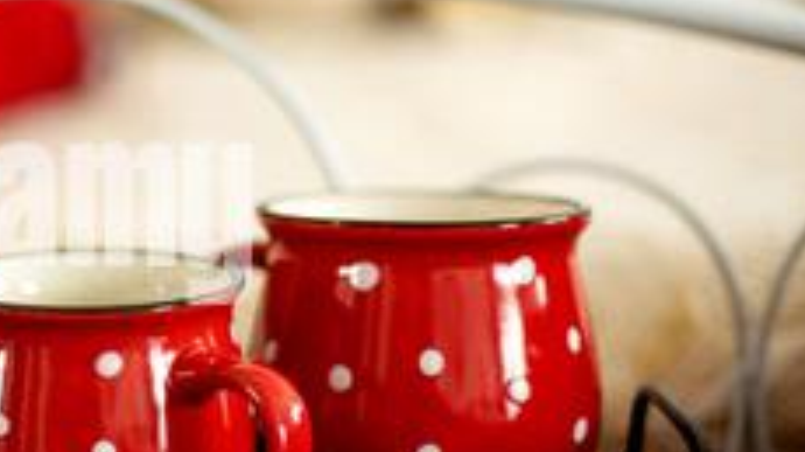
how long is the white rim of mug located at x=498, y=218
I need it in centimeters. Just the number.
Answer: 10.9
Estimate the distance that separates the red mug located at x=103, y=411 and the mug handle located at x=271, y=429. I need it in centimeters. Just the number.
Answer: 5.0
